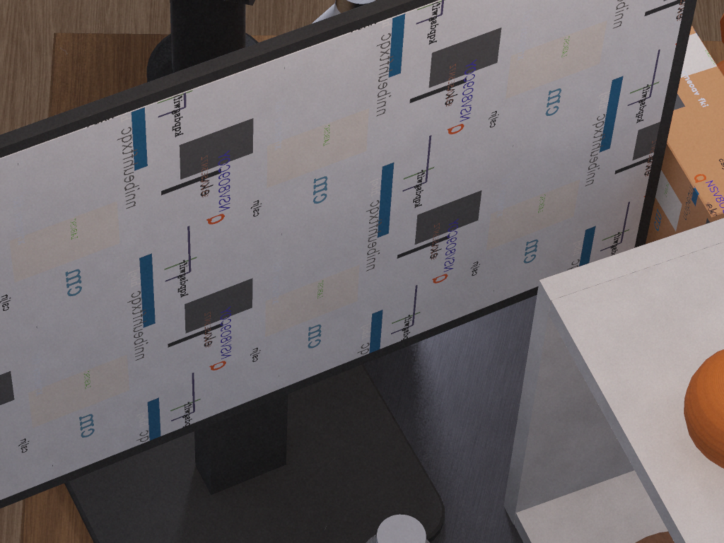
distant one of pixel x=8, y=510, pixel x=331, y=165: pixel x=8, y=510
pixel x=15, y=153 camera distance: 1.38 meters
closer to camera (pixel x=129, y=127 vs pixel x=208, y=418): pixel x=129, y=127
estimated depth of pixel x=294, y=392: 1.83 meters
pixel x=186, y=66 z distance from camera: 1.92 meters
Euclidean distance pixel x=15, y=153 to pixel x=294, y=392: 0.49 meters
